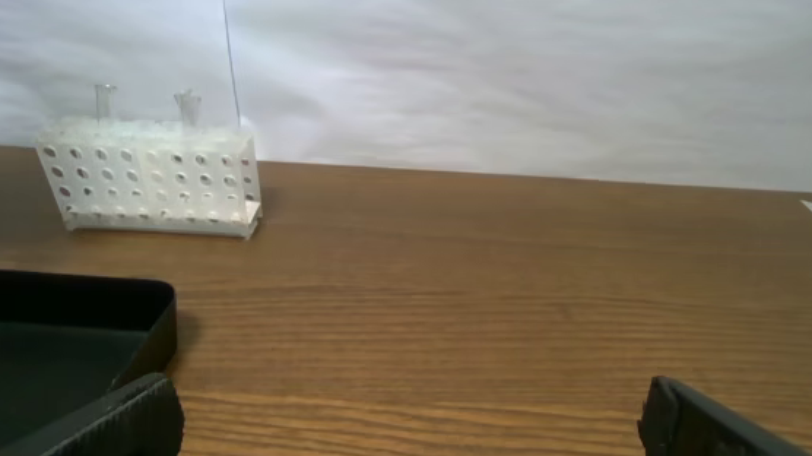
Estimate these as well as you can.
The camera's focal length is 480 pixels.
In the photo, the black tray seen at <53, 335> is found to the left of the gripper.
To be level with the black tray seen at <53, 335>, the gripper must still advance 19.4 centimetres.
